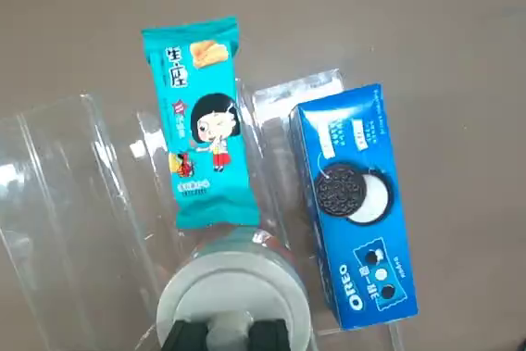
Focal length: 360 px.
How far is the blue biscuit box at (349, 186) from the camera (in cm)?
26.7
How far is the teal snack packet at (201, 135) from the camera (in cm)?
21.3
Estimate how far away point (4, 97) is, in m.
0.324
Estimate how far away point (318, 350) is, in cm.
36.9
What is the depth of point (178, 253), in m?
0.350
